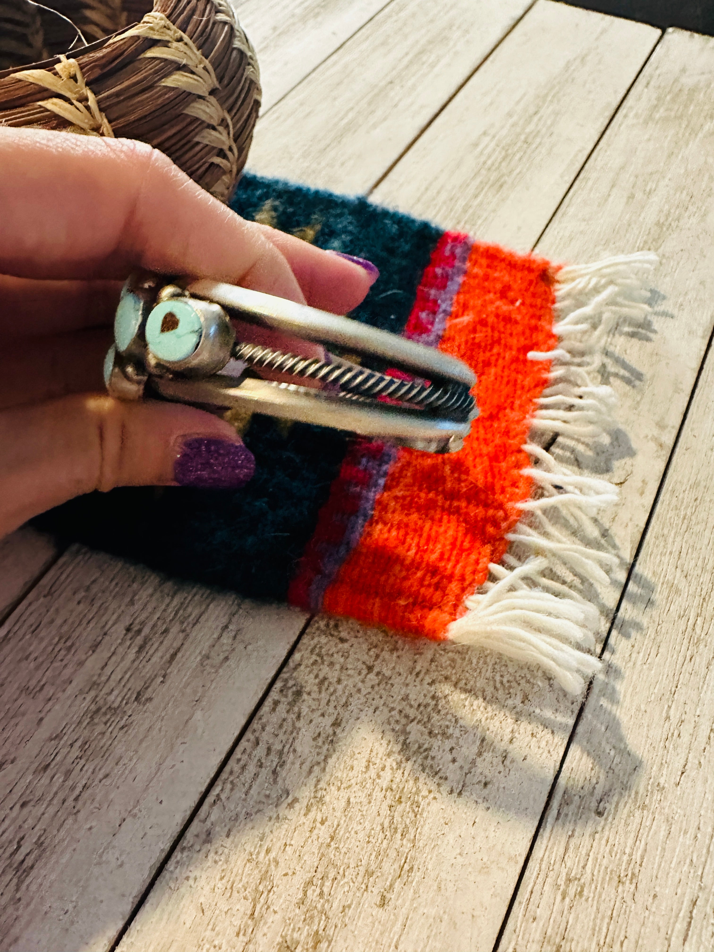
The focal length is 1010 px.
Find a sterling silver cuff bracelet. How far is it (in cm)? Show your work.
Pixel: (230, 367)
Edge pixels: (116, 326), (476, 409)
Size in pixels = √((476 - 116)² + (409 - 326)²) = 369 px
True size ≈ 6.0 cm
Distance from the camera = focal length · true size / size in pixels = 1010 · 6.0 / 369 = 16.4 cm
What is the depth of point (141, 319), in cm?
16.4
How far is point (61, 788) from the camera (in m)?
0.175
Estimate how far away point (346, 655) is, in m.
0.189
